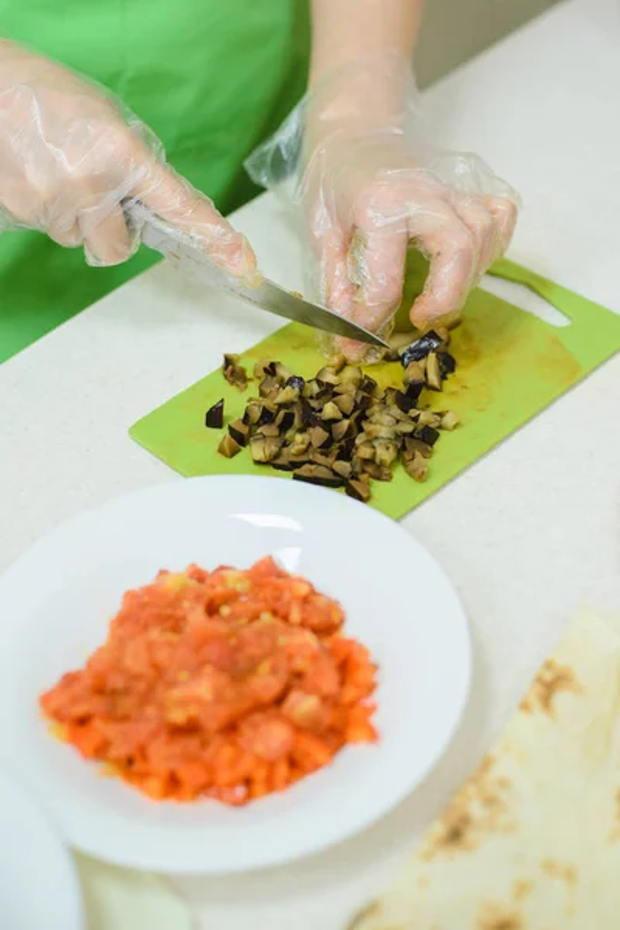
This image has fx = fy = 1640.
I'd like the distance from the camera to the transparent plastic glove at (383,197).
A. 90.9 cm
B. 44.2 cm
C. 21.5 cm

A. 90.9 cm

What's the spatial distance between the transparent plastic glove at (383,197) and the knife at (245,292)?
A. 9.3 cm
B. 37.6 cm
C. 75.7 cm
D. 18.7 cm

A. 9.3 cm

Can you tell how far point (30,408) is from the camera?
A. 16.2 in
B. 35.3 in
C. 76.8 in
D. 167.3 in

B. 35.3 in

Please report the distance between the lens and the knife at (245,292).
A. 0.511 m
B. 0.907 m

B. 0.907 m

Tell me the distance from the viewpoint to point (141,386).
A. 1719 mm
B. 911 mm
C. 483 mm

B. 911 mm

